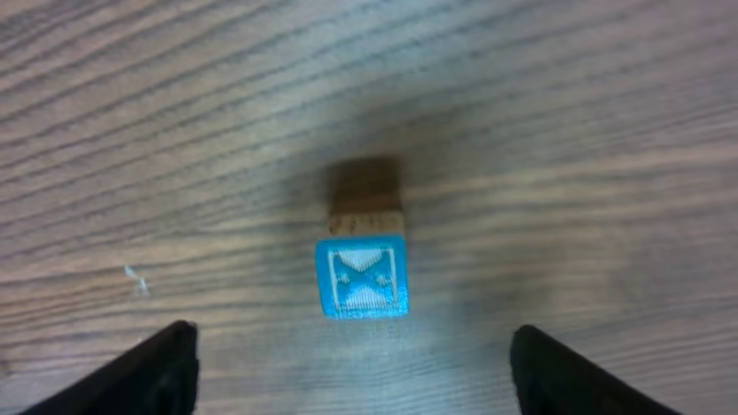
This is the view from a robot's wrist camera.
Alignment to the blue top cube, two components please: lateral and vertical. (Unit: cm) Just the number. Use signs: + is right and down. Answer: -0.2, -0.2
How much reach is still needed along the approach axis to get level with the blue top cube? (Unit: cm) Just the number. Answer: 3.5
